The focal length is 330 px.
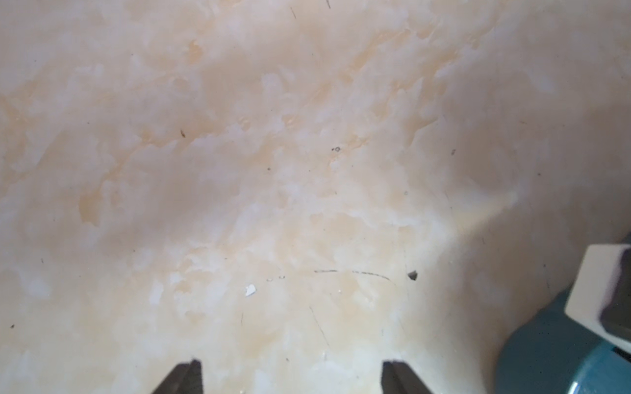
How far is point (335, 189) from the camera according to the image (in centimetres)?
21.2

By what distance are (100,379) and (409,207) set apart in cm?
21.0

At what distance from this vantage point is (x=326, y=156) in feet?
0.701

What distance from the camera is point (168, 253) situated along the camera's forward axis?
19.4 centimetres

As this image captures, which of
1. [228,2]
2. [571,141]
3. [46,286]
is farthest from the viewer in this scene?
[571,141]

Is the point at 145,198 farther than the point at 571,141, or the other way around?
the point at 571,141

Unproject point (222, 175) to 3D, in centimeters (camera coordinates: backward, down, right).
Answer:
(-20.3, -1.3, -5.9)

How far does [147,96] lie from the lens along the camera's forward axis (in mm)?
202

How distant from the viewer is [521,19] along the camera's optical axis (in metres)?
0.242

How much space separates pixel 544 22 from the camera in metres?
0.244

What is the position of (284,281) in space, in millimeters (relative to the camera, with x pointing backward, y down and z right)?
(-202, 49, -20)

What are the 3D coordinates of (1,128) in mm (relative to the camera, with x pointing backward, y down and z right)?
(-188, -40, -197)

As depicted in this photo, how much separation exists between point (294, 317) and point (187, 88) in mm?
152

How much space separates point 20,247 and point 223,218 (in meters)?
0.123

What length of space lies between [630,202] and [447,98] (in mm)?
136

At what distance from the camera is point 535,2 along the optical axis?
9.64 inches

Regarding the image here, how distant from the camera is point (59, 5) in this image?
0.200 meters

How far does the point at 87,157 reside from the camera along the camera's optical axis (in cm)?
19.3

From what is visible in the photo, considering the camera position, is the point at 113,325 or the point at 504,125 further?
the point at 504,125

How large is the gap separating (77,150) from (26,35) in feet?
0.265

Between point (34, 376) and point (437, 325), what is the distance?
24.1 cm

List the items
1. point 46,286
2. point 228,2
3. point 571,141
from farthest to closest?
point 571,141
point 228,2
point 46,286

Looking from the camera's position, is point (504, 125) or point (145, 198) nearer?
point (145, 198)
